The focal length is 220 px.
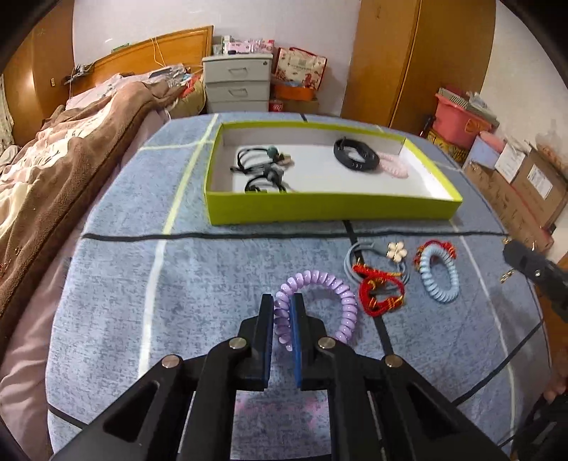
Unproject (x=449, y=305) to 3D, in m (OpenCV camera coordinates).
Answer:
(0.146, 0.053, 0.141)

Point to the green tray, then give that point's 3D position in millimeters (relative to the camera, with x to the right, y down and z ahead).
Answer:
(334,209), at (44, -28, 174)

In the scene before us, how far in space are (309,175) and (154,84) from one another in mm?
1278

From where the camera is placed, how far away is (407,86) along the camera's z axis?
0.702 meters

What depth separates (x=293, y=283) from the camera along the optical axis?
13.2 centimetres

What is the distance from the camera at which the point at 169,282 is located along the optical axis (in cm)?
13.8

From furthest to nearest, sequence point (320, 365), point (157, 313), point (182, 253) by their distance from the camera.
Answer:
point (182, 253), point (157, 313), point (320, 365)

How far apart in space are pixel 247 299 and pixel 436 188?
270mm

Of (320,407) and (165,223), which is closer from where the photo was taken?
(320,407)

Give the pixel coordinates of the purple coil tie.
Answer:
(341, 291)

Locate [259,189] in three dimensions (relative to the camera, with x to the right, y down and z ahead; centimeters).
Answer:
(-1.9, -5.0, 19.4)

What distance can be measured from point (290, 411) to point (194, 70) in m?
1.725

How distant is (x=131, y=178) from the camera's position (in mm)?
207

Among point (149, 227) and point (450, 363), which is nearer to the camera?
point (450, 363)

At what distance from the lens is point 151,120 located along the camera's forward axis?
54.0cm

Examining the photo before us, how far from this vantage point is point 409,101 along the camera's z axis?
2.508ft

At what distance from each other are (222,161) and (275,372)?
21.1 centimetres

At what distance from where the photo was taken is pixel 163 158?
235 millimetres

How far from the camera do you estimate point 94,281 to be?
124 mm
